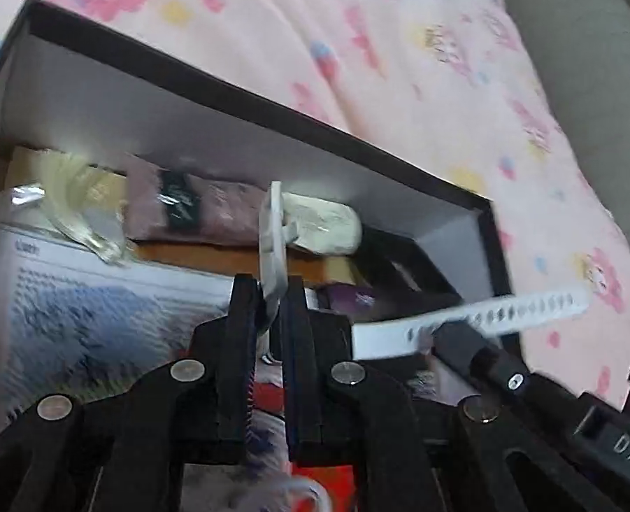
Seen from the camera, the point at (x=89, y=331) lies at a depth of 15.5 cm.
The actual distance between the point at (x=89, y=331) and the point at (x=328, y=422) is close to 12.0 cm.
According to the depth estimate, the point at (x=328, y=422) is 7.8 cm from the camera.
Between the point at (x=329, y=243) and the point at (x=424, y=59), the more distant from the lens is the point at (x=424, y=59).
